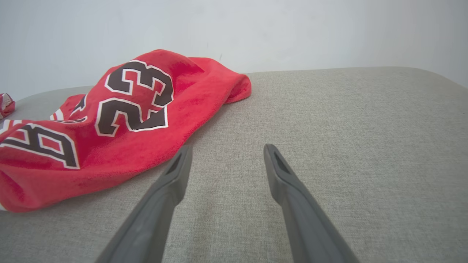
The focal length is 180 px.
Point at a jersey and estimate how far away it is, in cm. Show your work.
Position in the image: (121, 120)
Edge pixels: (95, 84), (139, 171)
Apparent size = √((139 − 95)² + (171 − 84)²) = 97 px
Real size ≈ 9.8 cm
Distance = focal length × real size / apparent size = 180 × 9.8 / 97 = 18.2 cm
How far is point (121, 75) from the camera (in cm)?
18.0
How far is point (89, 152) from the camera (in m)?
0.161
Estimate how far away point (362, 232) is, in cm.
12.3
